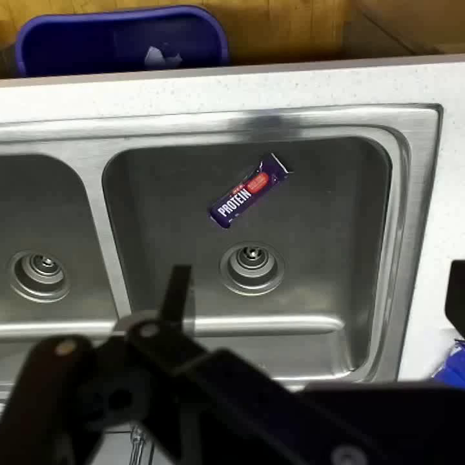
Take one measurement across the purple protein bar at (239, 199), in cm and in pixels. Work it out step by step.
Real span ≈ 14.2 cm
Edges: (216, 222), (281, 161)
Span in pixels = sqrt((281 - 216)^2 + (222 - 161)^2) = 89 px
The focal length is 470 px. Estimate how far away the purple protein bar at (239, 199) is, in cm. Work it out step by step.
Depth = focal length * real span / span in pixels = 470 * 14.2 / 89 = 75.0 cm
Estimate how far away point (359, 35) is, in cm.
105.6
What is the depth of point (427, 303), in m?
0.680
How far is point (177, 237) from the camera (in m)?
0.781
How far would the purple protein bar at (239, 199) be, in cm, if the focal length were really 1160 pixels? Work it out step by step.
Depth = focal length * real span / span in pixels = 1160 * 14.2 / 89 = 185.1 cm
